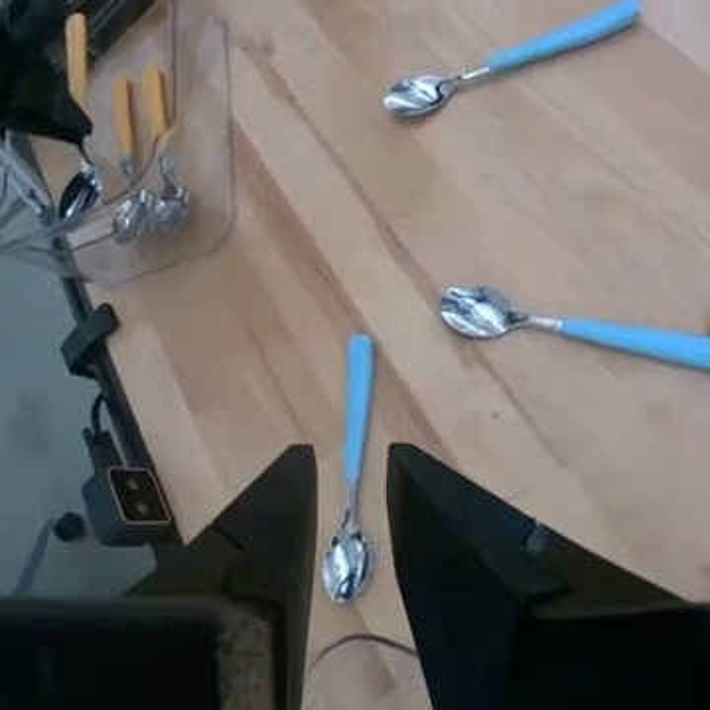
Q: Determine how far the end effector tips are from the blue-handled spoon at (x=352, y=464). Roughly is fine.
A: 28 cm
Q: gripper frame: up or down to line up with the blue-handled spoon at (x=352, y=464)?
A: down
